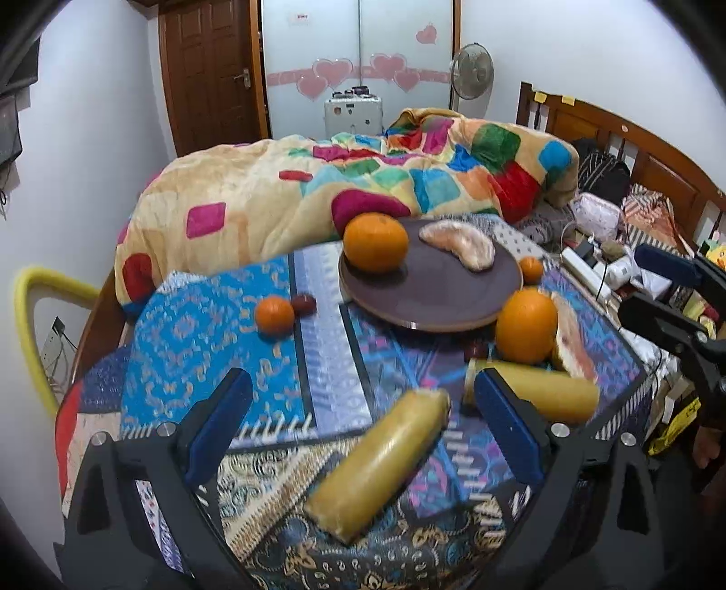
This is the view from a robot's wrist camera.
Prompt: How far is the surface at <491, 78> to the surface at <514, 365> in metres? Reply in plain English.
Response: ~2.037 m

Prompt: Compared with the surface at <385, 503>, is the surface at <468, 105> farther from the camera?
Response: yes

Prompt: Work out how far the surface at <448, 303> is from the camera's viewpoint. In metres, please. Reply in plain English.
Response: About 0.257 m from the camera.

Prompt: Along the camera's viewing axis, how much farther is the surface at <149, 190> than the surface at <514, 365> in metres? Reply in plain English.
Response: The gap is 0.354 m.

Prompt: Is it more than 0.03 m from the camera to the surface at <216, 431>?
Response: yes

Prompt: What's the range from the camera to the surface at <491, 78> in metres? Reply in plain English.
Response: The camera is 1.323 m from the surface at <491, 78>.

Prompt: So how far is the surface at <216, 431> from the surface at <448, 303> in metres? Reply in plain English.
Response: I get 0.228 m.

